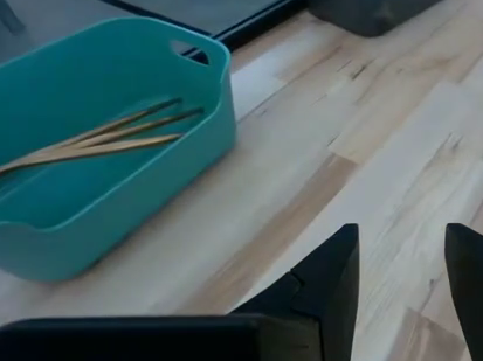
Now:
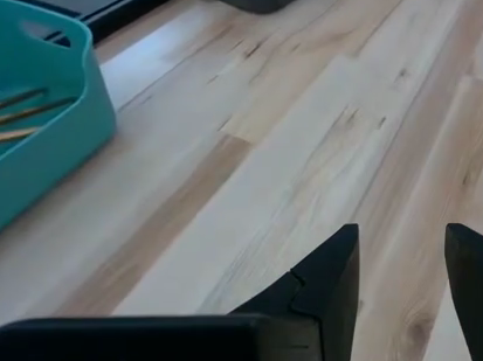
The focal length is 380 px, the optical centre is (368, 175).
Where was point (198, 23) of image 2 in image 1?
[309, 44]
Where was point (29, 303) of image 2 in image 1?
[158, 295]
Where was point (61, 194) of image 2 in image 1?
[187, 197]
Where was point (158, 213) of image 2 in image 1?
[269, 224]
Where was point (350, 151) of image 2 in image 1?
[454, 180]
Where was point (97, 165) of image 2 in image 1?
[218, 172]
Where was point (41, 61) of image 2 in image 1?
[181, 75]
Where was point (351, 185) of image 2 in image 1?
[455, 216]
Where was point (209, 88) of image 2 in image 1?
[318, 106]
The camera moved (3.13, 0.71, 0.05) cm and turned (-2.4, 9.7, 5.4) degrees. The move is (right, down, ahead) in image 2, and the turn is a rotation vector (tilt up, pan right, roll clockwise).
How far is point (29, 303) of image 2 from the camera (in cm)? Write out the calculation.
Match in image 1: (158, 295)
Lens distortion: small
Without the rotation = (158, 295) rotated by (2.4, -9.7, -5.4) degrees = (82, 315)
Parallax in x = 82 - 29 = 53 px
Pixels from centre = 82 - 368 = -286 px
Depth = (focal length * move right - pixels from centre * move ahead) / parallax = (380 * 3.13 - (-286) * 0.05) / 53 = (1189.4 - (-14.3)) / 53 = 1203.7 / 53 = 22.7 cm
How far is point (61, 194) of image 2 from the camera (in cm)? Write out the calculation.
Match in image 1: (187, 197)
Lens distortion: too large to triangulate
Depth by eye: about 26.5 cm
